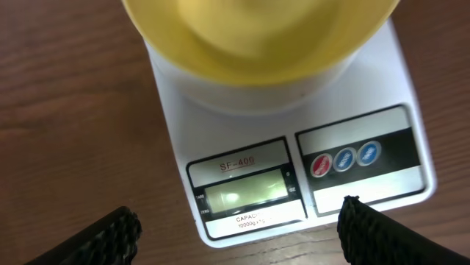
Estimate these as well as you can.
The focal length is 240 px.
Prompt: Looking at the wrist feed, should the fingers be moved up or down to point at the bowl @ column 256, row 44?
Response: Up

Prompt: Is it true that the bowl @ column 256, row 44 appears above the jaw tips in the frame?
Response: Yes

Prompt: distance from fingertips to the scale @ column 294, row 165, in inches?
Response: 2.6 inches

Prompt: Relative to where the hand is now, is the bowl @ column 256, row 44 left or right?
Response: Right

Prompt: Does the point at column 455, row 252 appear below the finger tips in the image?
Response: Yes

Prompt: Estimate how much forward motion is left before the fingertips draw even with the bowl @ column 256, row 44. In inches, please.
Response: 2.8 inches

